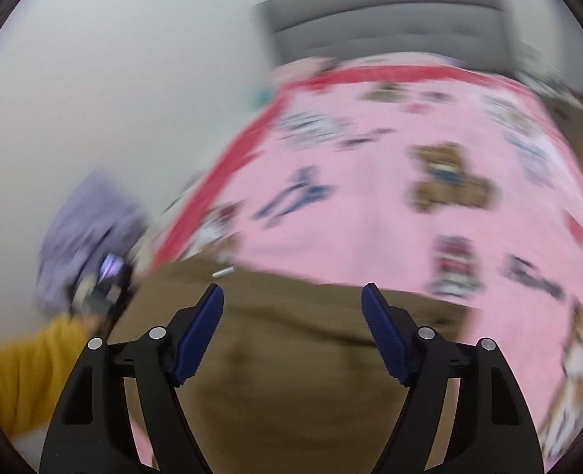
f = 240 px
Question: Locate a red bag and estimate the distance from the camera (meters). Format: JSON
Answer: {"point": null, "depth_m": null}

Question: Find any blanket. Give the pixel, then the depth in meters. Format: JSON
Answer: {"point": [370, 230], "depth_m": 0.411}

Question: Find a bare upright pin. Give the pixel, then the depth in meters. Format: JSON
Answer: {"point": null, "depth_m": null}

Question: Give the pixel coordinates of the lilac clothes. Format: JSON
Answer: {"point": [90, 219]}

